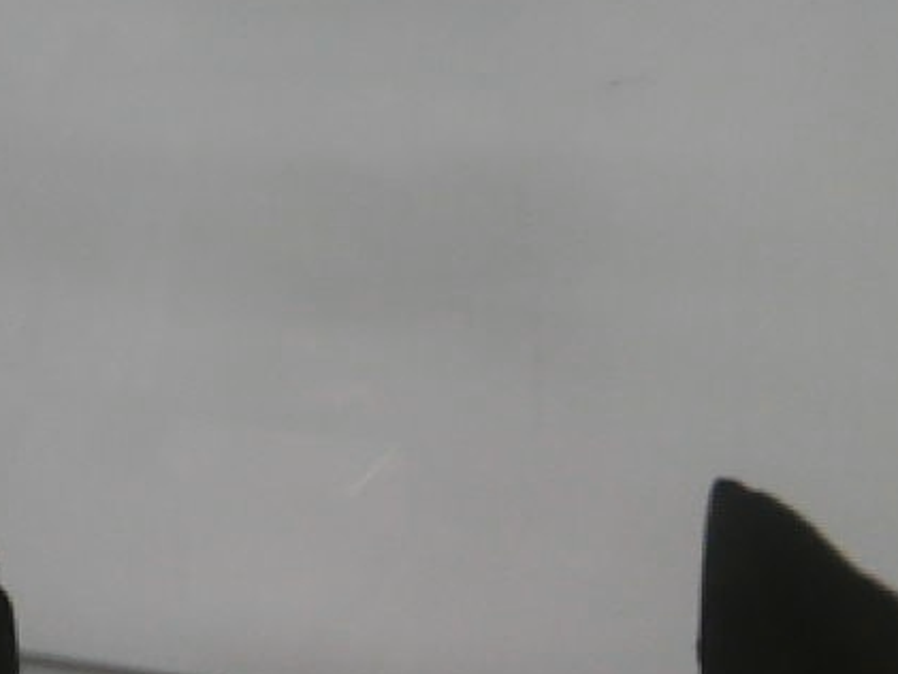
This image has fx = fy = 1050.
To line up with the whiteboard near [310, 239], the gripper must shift left.
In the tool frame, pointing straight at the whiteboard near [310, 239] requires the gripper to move down.
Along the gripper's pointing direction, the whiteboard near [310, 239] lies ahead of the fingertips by 231 mm.
